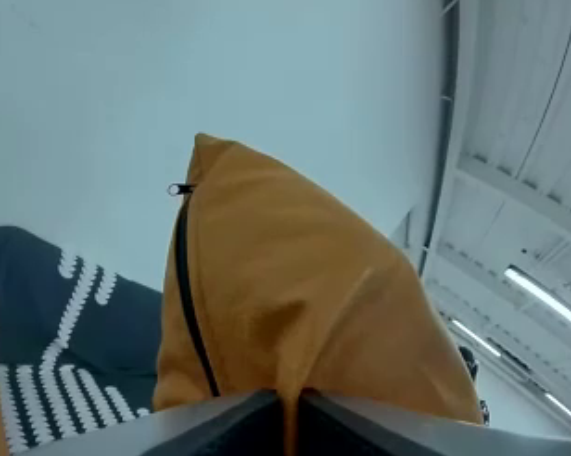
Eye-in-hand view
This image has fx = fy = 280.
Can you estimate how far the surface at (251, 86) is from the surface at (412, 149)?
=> About 1.50 m
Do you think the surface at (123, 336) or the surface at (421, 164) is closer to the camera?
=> The surface at (123, 336)
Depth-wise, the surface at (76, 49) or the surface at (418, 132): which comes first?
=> The surface at (76, 49)
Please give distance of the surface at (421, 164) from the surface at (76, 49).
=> About 2.33 m
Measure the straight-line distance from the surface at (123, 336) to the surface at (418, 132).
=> About 2.06 m
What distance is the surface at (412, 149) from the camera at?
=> About 1.90 m
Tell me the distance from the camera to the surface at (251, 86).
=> About 0.81 m
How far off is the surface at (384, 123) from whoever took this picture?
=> About 1.45 m
